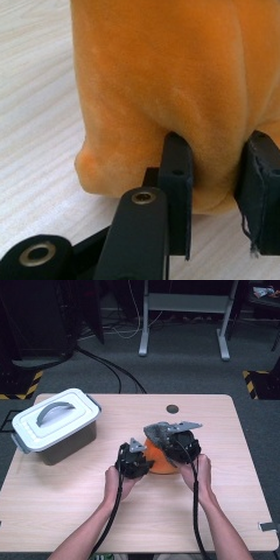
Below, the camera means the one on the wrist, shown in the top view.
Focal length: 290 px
camera-nearest of pixel (22, 195) and pixel (183, 148):
Pixel (183, 148).
pixel (248, 175) z-depth:
8.4 cm.
the orange plush near (201, 65)/pixel (18, 117) closer to camera:
The orange plush near (201, 65).
pixel (271, 29) depth (from camera):
8.6 cm.
measured distance the orange plush near (201, 65) to pixel (248, 175):
3.7 cm.
pixel (6, 241) camera depth:
15.1 cm.
estimated depth of pixel (268, 35):
8.6 cm.
